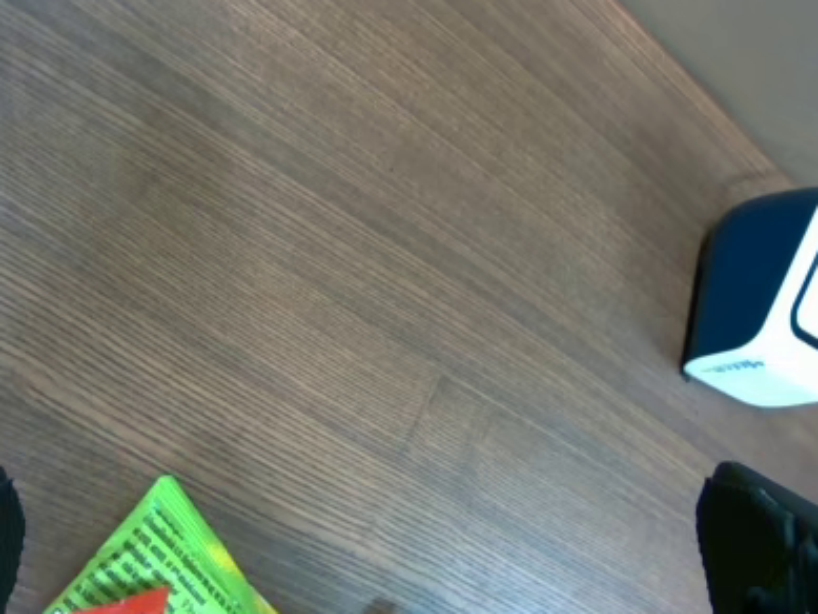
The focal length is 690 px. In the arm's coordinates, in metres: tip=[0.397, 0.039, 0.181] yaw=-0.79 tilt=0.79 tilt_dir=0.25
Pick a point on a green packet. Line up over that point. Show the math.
Green packet: pixel (162, 551)
Where the gripper would land: (127, 434)
Gap right in the image ≈ 0.009 m
Gap up in the image ≈ -0.038 m
Image right, in the arm's axes = (cos(yaw), sin(yaw)) = (cos(-0.79), sin(-0.79)) = (0.704, -0.710)
Image up, in the arm's axes = (-sin(yaw), cos(yaw)) = (0.710, 0.704)
Move = gap right * image right + gap up * image up = 0.009 * (0.704, -0.710) + (-0.038) * (0.710, 0.704) = (-0.021, -0.033) m
Goal = tip + move = (0.397, 0.039) + (-0.021, -0.033) = (0.376, 0.006) m
Distance to move = sqrt((-0.021)^2 + (-0.033)^2) = 0.039 m
Lined up already (within 0.02 m)? 0.039 >= 0.02, so no
